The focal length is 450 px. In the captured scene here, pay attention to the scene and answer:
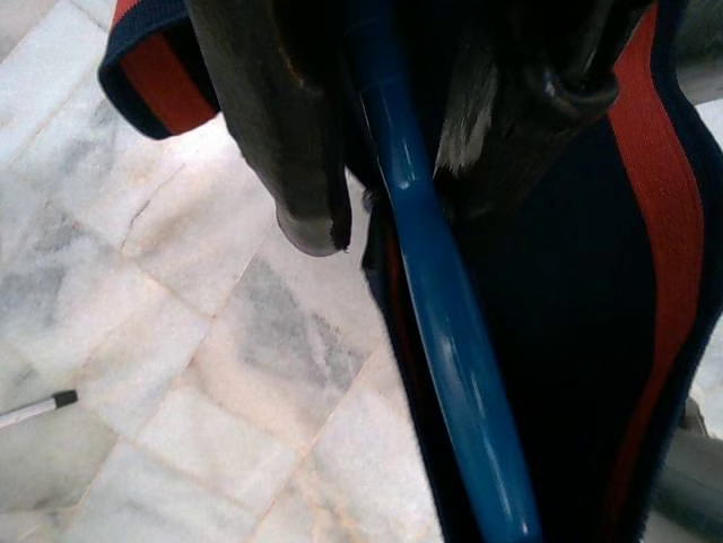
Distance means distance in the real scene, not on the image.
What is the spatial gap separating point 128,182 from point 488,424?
2.609ft

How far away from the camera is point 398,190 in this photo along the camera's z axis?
77mm

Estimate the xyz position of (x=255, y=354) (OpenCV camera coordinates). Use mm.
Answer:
(-176, 123, 731)

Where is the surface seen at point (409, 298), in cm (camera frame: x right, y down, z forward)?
(0.8, 0.3, 7.4)

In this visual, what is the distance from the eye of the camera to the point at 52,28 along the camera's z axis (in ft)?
2.350

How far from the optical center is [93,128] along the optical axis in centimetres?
72.6

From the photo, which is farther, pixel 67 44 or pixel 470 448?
pixel 67 44

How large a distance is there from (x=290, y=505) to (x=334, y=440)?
0.458 ft

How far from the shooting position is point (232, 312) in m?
0.729

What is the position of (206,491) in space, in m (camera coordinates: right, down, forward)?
(-0.271, 0.364, 0.764)

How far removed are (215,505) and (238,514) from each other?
4.4 cm

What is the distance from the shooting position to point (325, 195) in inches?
3.32

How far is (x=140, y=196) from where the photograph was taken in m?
0.729

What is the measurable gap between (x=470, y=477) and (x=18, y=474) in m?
1.024

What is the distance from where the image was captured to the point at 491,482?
0.221 feet

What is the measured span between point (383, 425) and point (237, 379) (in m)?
0.250

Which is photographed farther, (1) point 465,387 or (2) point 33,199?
(2) point 33,199

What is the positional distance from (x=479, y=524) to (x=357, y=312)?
639 millimetres

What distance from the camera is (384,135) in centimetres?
7.8

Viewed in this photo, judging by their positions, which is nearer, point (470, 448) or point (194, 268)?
point (470, 448)

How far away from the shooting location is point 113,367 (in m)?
0.761
